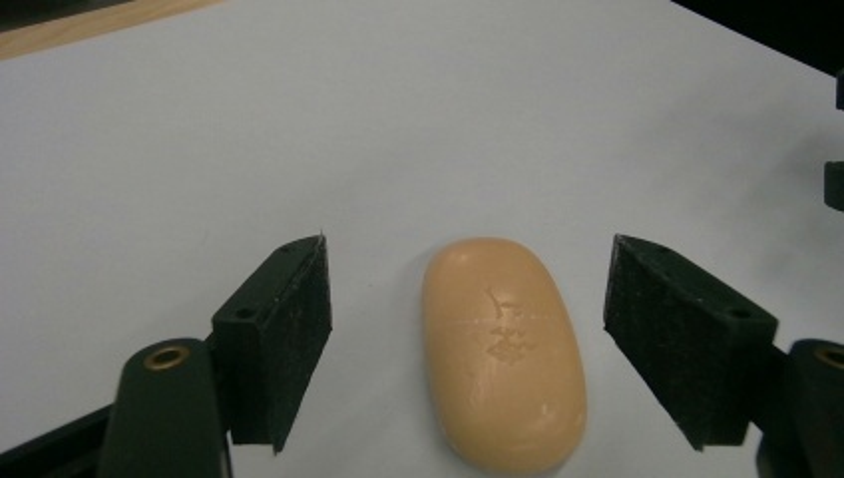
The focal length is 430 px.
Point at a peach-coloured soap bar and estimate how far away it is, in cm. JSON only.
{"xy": [502, 355], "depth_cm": 15.1}
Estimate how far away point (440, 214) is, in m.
0.216
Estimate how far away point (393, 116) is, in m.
0.256
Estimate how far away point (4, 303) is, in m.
0.174
